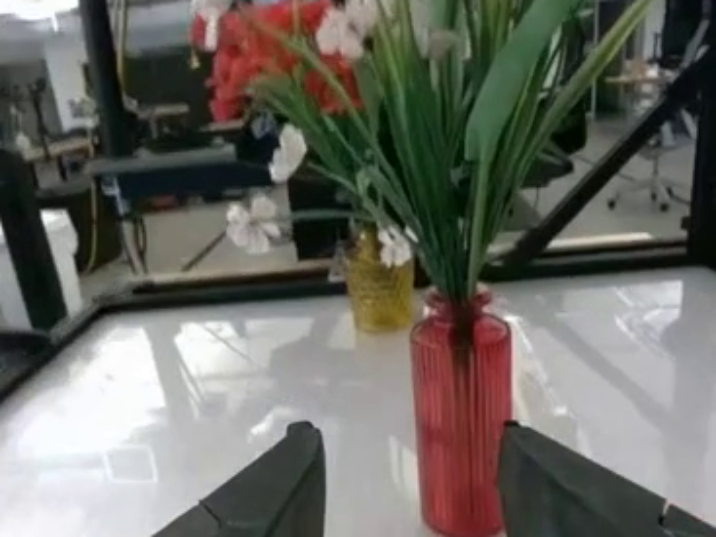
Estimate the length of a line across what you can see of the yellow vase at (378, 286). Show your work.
Actual span ≈ 8.7 cm
Endpoints: (378, 243), (378, 330)
Apparent span = 330 - 243 = 87 px
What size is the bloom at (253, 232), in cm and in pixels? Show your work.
Actual span ≈ 3.4 cm
Endpoints: (253, 196), (253, 252)
Apparent span = 252 - 196 = 56 px
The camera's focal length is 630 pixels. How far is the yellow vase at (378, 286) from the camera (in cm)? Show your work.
Depth = focal length × actual span / apparent span = 630 × 8.7 / 87 = 63.0 cm
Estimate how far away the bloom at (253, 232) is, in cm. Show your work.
Depth = focal length × actual span / apparent span = 630 × 3.4 / 56 = 38.2 cm
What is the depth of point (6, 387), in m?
0.580
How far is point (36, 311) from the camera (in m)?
2.424
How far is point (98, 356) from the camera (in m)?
0.649
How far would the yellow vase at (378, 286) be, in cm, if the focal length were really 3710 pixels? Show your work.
Depth = focal length × actual span / apparent span = 3710 × 8.7 / 87 = 371.0 cm
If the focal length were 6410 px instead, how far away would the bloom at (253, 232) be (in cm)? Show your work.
Depth = focal length × actual span / apparent span = 6410 × 3.4 / 56 = 389.2 cm
